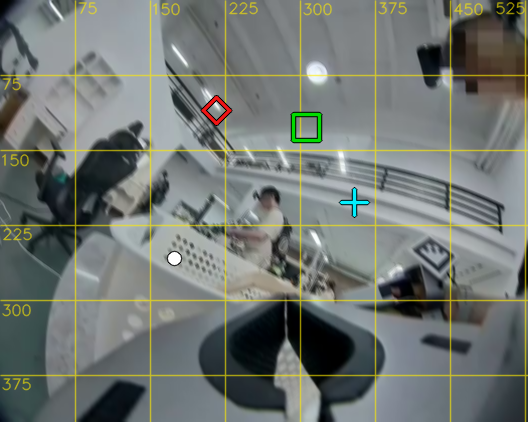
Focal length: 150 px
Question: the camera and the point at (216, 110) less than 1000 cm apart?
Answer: yes

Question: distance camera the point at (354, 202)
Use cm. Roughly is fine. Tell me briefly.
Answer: I'd estimate 238 cm.

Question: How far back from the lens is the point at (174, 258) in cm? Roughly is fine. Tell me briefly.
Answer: Around 28 cm.

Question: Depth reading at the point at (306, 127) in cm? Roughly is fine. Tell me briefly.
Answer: Looks like 461 cm.

